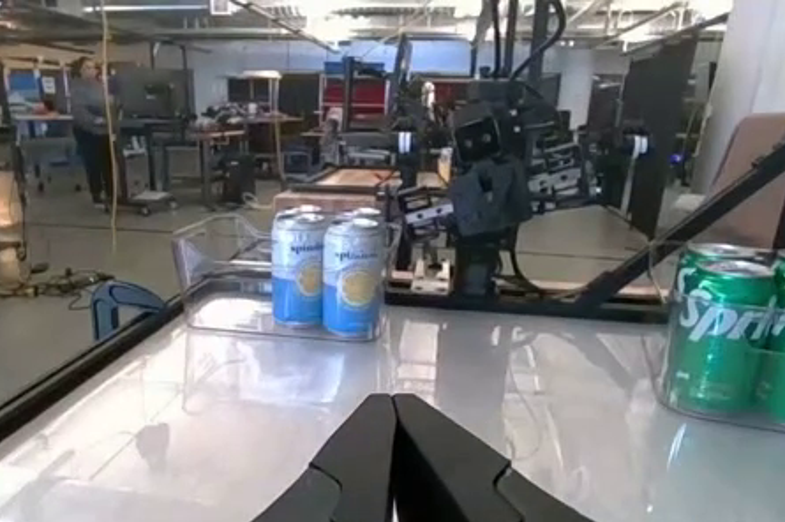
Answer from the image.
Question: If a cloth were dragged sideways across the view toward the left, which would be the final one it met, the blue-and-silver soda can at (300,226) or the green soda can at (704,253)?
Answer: the blue-and-silver soda can

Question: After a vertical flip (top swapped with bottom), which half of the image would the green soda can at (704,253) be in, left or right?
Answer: right

